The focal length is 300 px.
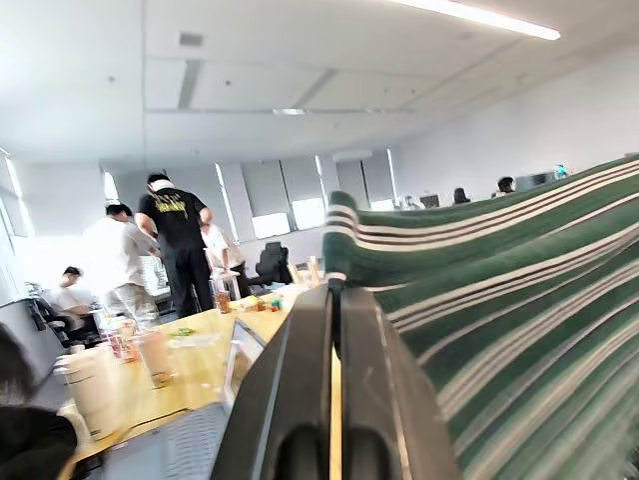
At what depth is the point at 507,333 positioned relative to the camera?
0.130 m

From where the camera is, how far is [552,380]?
5.69 inches

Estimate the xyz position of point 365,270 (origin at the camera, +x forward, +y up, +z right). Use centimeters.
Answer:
(10.3, -0.3, 1.3)

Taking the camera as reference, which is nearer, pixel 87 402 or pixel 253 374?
pixel 253 374

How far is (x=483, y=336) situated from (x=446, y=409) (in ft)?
0.109

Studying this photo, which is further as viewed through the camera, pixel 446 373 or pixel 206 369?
pixel 206 369

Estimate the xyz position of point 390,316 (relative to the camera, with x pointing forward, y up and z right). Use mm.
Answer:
(106, -19, 22)

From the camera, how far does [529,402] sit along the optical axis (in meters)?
0.142

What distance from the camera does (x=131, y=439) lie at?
0.677 m

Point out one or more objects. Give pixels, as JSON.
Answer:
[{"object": "white ceiling", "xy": [299, 59]}]

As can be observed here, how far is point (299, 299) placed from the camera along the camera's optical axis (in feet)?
0.271

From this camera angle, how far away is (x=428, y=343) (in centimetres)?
11.5

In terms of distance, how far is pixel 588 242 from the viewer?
14.3 cm

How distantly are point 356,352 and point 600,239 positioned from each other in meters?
0.151

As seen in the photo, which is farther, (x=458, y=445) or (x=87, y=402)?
(x=87, y=402)

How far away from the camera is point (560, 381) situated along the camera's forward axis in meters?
0.146

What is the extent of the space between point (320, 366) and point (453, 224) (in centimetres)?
8.6

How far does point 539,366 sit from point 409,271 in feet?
0.291
